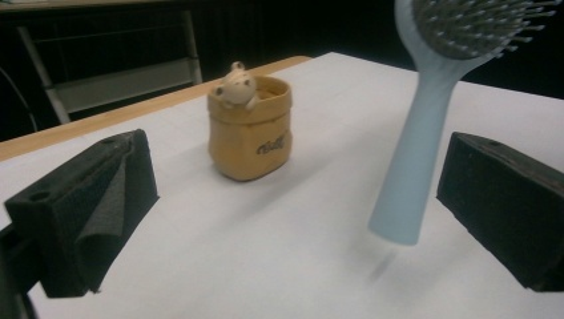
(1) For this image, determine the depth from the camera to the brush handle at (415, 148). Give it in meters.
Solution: Depth: 0.170 meters.
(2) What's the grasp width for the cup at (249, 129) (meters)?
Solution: 0.074 meters wide.
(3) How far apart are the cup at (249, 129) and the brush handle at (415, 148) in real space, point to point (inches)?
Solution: That's roughly 5.2 inches.
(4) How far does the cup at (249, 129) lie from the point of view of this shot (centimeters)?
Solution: Roughly 24.5 centimeters from the viewpoint.
